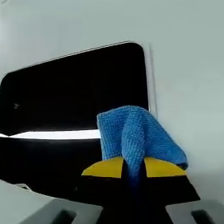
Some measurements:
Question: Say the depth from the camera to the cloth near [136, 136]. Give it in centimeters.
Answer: roughly 10.7 cm

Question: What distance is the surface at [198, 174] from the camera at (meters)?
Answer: roughly 0.121 m

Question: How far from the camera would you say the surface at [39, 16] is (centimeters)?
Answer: roughly 24.9 cm

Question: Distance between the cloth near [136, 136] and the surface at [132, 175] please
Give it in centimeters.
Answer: roughly 2.5 cm

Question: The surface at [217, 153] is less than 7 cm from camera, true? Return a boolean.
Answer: false

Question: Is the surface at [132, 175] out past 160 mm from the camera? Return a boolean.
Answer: false

